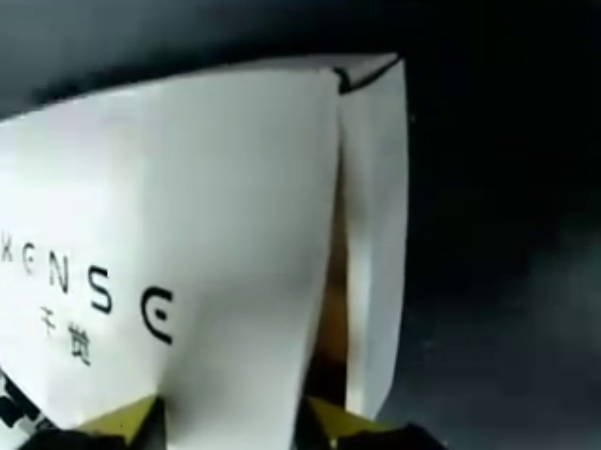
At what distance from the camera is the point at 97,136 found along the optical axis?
106 millimetres

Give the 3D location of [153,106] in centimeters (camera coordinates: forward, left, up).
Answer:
(9.6, 3.8, 3.2)

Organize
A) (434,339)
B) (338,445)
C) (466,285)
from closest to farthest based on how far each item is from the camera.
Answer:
(338,445) < (466,285) < (434,339)

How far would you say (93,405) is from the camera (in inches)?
4.91

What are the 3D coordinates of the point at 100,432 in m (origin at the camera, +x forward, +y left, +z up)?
(0.076, 0.046, -0.050)

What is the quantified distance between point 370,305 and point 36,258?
5.12 inches

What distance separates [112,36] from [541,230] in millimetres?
171

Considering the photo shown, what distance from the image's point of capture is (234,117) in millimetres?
86

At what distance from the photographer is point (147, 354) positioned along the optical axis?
10.3 centimetres

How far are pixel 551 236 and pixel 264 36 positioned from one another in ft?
0.348

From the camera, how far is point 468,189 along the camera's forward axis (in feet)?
0.364

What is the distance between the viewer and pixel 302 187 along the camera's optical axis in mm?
82

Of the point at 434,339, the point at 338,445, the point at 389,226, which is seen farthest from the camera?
the point at 434,339

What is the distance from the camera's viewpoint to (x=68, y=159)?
0.379 feet

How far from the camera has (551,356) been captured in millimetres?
124

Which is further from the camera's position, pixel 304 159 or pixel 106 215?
pixel 106 215

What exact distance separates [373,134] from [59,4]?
0.515 feet

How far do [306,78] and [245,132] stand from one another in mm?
19

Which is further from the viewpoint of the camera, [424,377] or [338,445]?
[424,377]

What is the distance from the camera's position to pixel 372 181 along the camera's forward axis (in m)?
0.086

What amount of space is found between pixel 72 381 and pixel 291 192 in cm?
12.2

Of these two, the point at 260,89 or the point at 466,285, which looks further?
the point at 466,285

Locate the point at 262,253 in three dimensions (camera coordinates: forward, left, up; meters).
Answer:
(0.086, 0.008, -0.006)
